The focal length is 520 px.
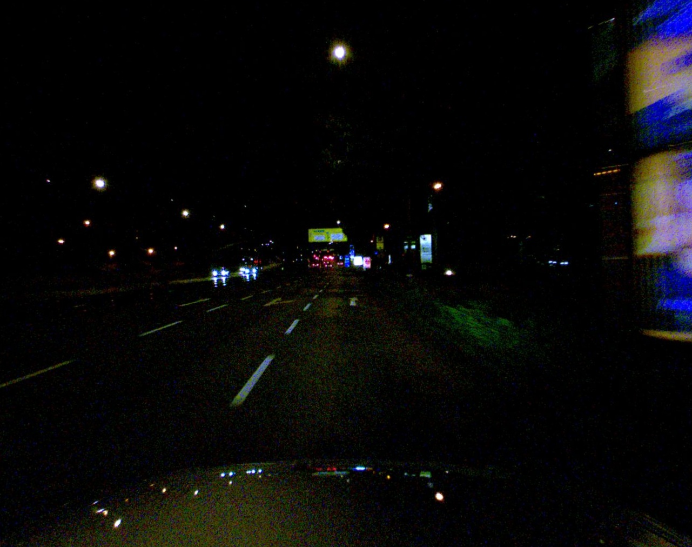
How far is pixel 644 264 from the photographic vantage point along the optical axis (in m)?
5.06

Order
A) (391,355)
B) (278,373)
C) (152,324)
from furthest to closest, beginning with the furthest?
(152,324)
(391,355)
(278,373)

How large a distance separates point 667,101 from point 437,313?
9.43m

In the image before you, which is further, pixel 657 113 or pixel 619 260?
pixel 619 260

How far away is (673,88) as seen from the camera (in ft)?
15.9

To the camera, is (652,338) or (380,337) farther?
(380,337)

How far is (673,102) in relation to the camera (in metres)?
4.84

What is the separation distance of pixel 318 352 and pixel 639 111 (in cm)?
597

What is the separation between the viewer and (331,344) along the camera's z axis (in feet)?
33.5

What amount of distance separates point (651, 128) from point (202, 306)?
1709 cm

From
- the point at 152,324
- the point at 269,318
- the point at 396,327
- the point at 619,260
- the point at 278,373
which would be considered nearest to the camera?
the point at 619,260

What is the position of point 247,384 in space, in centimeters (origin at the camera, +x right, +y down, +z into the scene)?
(-127, 140, 671)

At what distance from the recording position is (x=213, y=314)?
16.4 m

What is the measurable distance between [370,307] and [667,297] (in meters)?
14.1

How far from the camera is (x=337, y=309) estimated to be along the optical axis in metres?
17.8

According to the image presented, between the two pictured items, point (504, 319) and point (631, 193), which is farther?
point (504, 319)

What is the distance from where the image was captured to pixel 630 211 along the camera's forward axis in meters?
5.20

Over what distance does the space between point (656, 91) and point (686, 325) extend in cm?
214

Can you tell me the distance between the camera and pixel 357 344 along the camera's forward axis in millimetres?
10036

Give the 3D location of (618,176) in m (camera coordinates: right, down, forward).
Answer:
(2.70, -0.95, 5.26)

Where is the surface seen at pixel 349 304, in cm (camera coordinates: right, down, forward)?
(13, 117, 2046)

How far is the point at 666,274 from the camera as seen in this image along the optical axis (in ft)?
16.2

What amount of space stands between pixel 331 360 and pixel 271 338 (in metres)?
2.83
